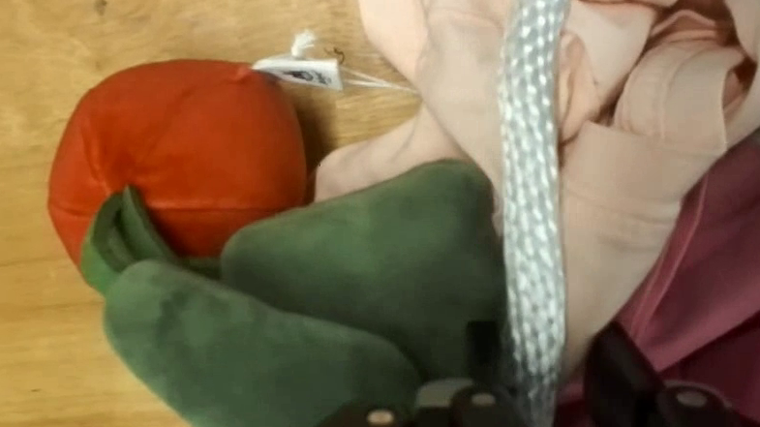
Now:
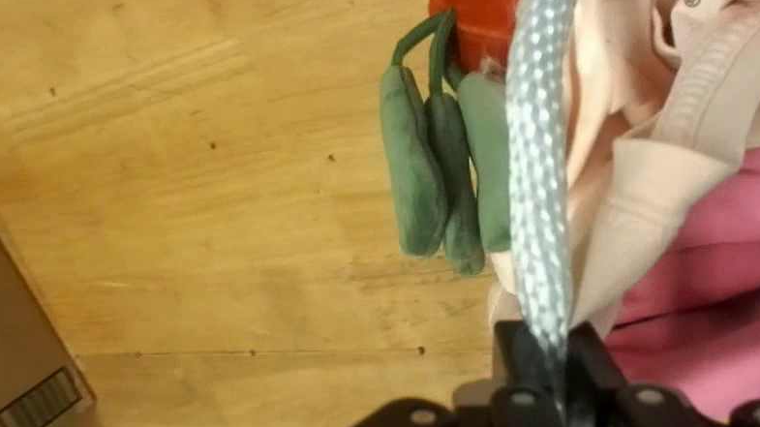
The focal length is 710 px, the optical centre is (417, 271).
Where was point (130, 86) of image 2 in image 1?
out of view
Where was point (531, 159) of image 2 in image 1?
moved
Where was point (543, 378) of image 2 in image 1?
on the gripper
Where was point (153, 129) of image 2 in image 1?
out of view
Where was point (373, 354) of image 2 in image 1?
out of view
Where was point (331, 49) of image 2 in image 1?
out of view
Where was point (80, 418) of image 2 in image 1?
out of view
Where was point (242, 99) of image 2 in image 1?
out of view
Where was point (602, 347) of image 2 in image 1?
on the gripper
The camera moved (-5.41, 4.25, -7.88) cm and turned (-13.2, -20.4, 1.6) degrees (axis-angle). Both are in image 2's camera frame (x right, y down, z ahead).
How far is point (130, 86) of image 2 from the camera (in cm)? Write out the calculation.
In image 1: out of view, so can't triangulate
Estimated depth ~ 49.2 cm
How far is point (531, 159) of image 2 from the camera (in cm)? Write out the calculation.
In image 1: it moved, so can't triangulate
Estimated depth ~ 15.4 cm
